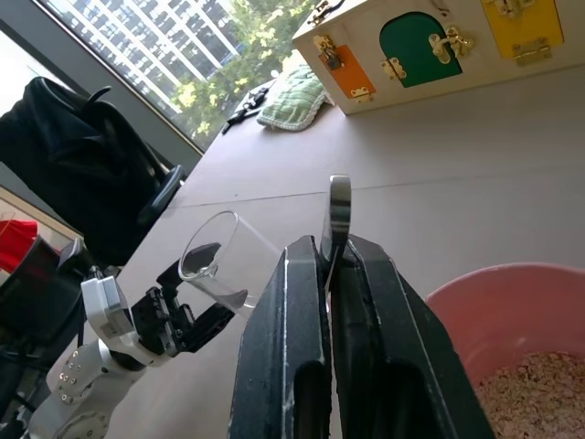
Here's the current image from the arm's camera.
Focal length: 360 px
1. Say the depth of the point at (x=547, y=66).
About 12.3 inches.
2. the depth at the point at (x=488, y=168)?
About 11.9 inches.
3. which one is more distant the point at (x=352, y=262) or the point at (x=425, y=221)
The point at (x=425, y=221).
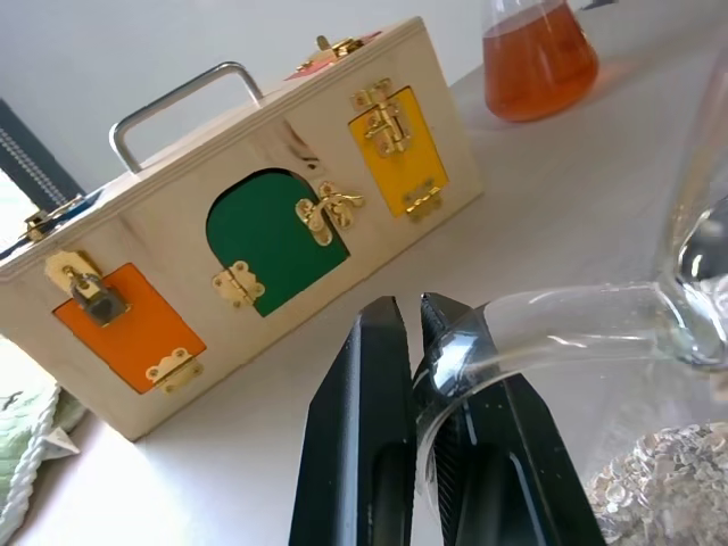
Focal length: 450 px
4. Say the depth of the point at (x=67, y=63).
About 20.9 inches.
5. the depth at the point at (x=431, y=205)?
About 12.1 inches.
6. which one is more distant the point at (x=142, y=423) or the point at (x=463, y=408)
The point at (x=142, y=423).
